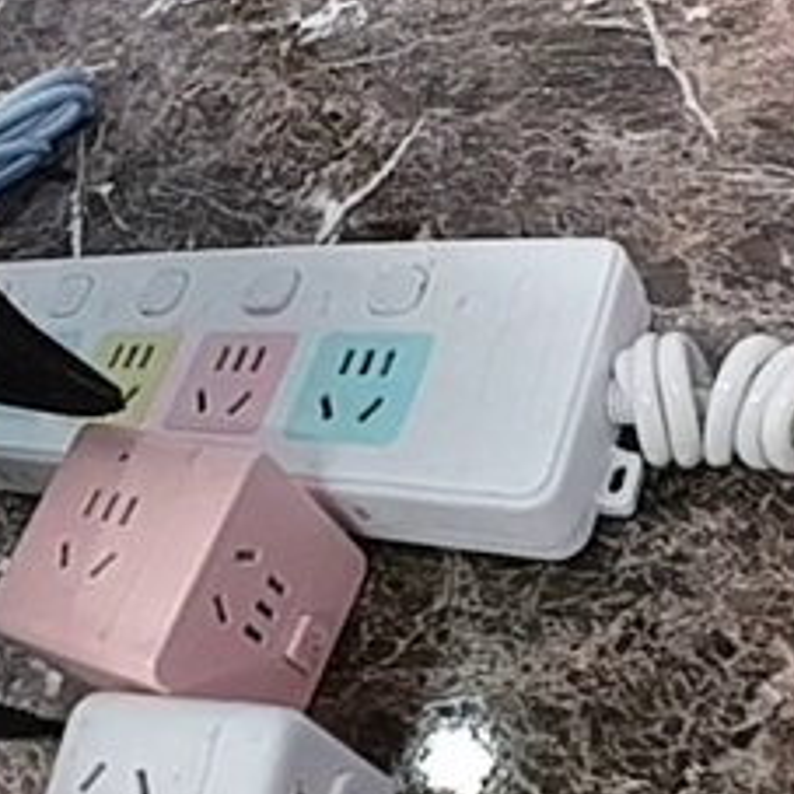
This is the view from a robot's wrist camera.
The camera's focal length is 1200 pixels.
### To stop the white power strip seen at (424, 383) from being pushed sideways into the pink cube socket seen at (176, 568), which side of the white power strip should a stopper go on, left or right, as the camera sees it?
left

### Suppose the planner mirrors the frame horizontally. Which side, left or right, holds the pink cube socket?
right

